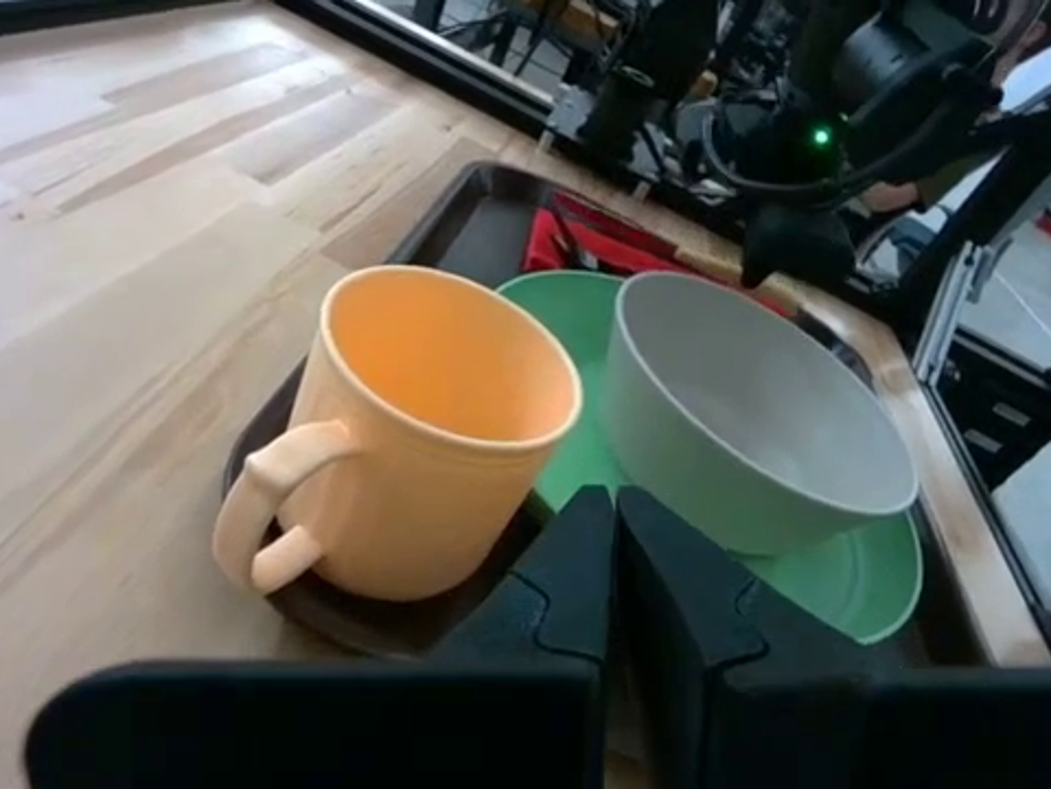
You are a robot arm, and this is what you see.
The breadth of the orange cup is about 7.6 centimeters.
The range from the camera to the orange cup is 28.7 centimeters.
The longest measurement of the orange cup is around 11.6 centimeters.
